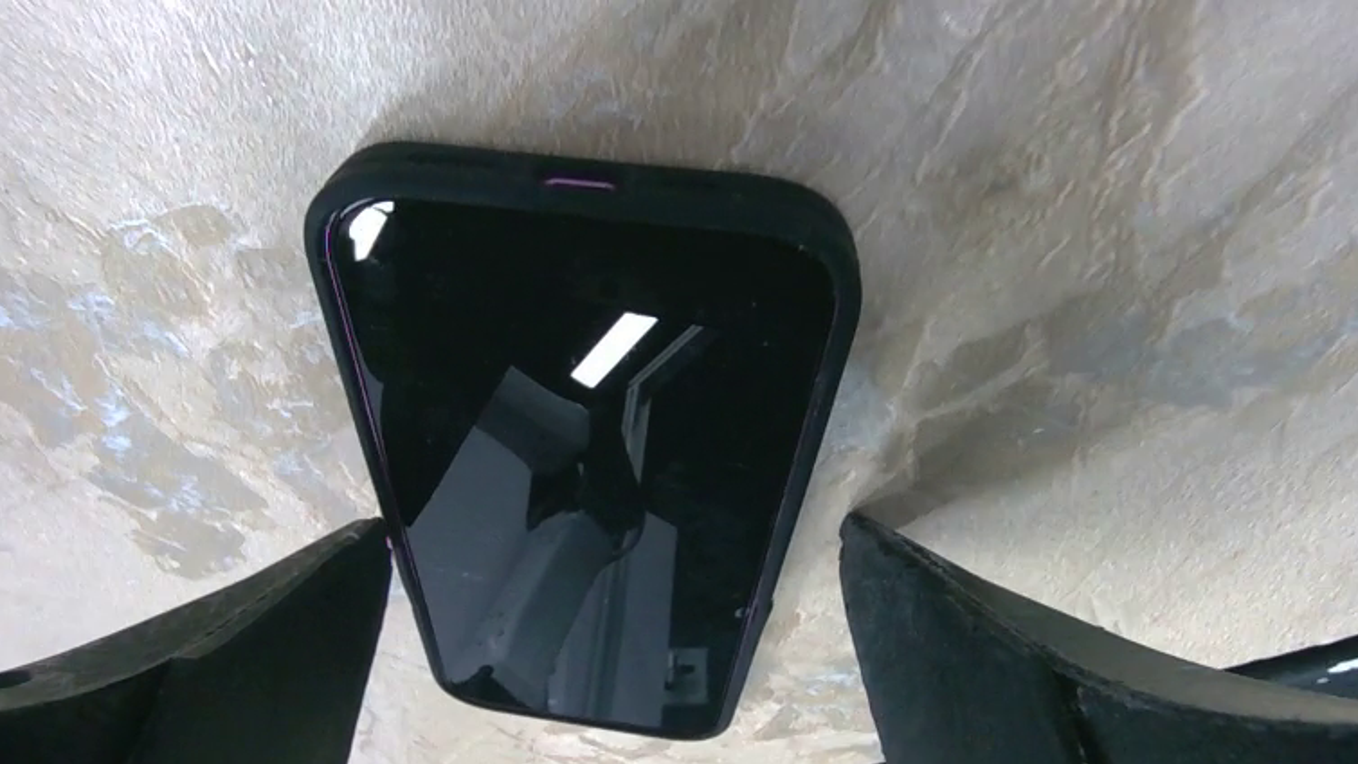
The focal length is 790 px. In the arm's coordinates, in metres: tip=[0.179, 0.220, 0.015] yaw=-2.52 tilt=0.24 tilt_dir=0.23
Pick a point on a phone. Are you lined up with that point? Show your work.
Phone: at (591, 314)
Going straight down, the gripper lands at: (614, 565)
Error right in the image ≈ -0.002 m
Error up in the image ≈ 0.058 m
Image right, in the arm's axes = (cos(yaw), sin(yaw)) = (cos(-2.52), sin(-2.52)) = (-0.813, -0.582)
Image up, in the arm's axes = (-sin(yaw), cos(yaw)) = (0.582, -0.813)
Move = error right * image right + error up * image up = -0.002 * (-0.813, -0.582) + 0.058 * (0.582, -0.813) = (0.035, -0.046) m
New position = tip + move = (0.179, 0.220) + (0.035, -0.046) = (0.214, 0.174) m
Distance to move = sqrt(0.035^2 + (-0.046)^2) = 0.058 m
Lined up (within 0.02 m)? 0.058 >= 0.02, so no
